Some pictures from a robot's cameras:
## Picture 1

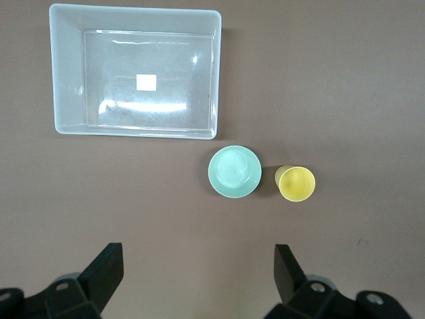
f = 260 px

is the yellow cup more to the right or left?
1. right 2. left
1
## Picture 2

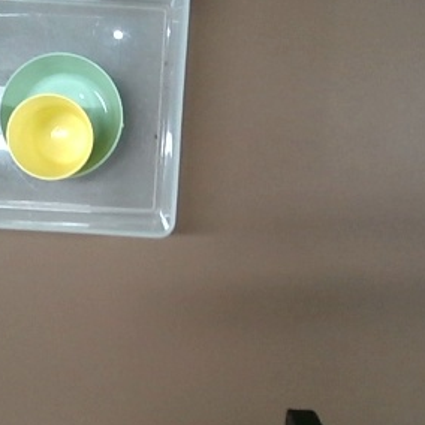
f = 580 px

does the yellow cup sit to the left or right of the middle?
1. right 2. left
2
